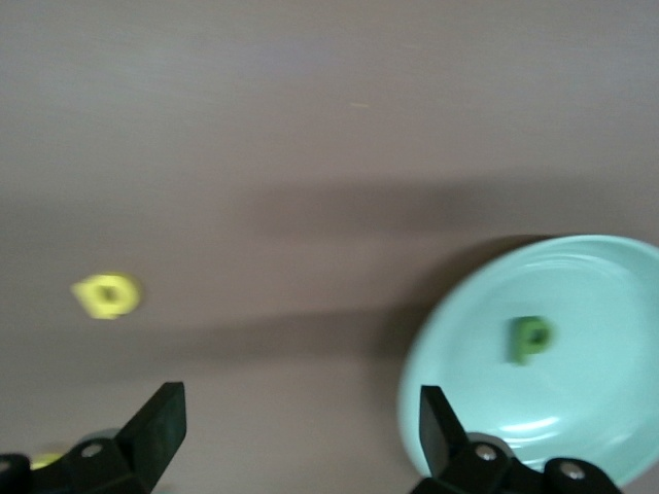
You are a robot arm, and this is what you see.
**what is distance of the surface at column 483, row 367 to the camera
Report lengths in millimeters. Digits only.**
258

**What's the depth to the surface at column 197, row 321? Report lengths in millimeters. Digits only.**
241

**Compute the depth of the surface at column 620, row 61 in camera coordinates. Report lengths in millimeters. Digits only.**
219

